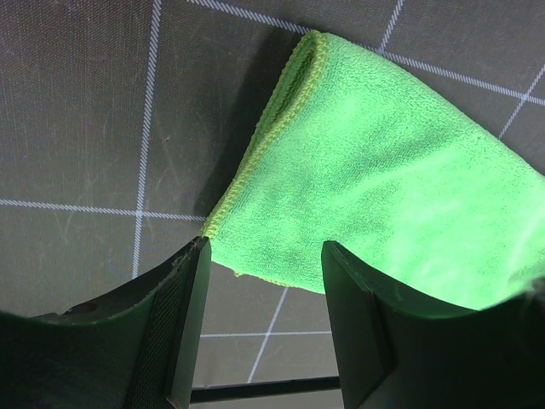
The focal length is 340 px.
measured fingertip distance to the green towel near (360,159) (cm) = 7
